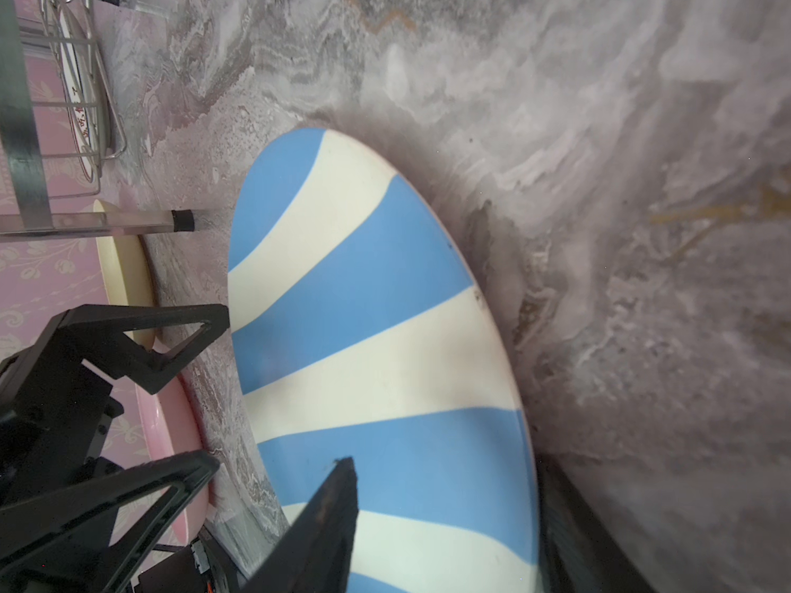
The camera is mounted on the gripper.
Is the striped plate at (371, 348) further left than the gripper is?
Yes.
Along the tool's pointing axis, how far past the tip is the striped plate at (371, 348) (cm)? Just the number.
4.3
